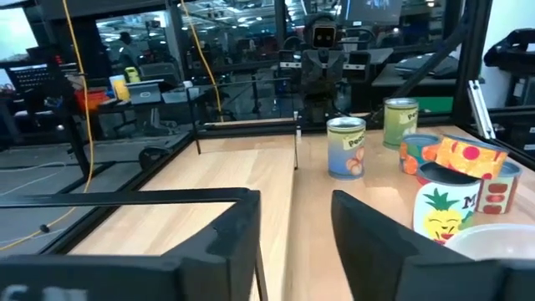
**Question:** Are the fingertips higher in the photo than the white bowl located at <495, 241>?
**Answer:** yes

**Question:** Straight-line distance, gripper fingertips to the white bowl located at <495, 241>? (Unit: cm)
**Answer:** 27.2

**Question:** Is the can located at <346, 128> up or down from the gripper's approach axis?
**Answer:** down

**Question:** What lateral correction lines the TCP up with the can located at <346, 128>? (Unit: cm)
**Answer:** right by 11.6

